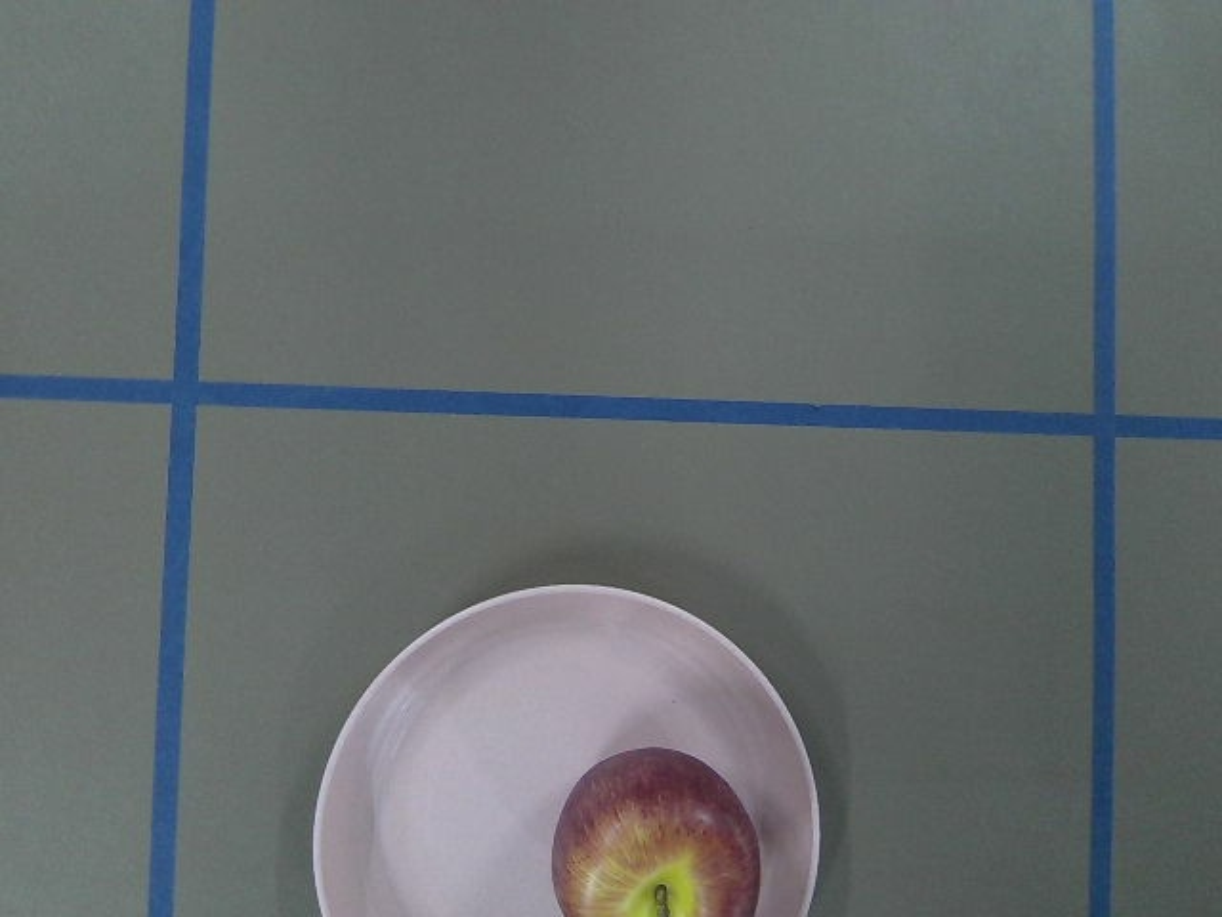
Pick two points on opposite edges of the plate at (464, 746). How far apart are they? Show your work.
Actual size ≈ 18.7 cm
Edges: (333, 750), (804, 750)
Size in pixels = 804 − 333 = 471 px
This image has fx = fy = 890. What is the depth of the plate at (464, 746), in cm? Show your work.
Distance from the camera = focal length × actual size / size in pixels = 890 × 18.7 / 471 = 35.3 cm
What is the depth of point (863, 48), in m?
0.40
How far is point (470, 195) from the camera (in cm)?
38.3
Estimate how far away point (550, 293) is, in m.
0.38
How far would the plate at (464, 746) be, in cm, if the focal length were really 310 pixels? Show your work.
Distance from the camera = focal length × actual size / size in pixels = 310 × 18.7 / 471 = 12.3 cm
